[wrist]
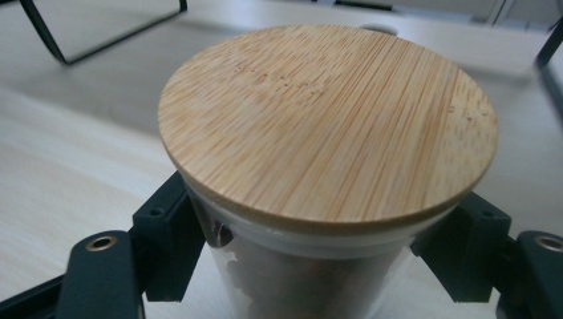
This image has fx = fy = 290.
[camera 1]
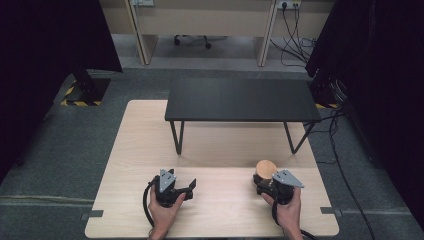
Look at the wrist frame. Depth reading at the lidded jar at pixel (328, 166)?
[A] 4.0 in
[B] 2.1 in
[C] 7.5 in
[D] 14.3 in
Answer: B
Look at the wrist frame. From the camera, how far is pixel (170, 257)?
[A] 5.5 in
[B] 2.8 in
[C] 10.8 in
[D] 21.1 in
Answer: B
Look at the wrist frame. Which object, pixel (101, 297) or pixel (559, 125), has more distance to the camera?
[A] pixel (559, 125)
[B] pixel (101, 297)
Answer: A
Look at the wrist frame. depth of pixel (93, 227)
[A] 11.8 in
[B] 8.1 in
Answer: B
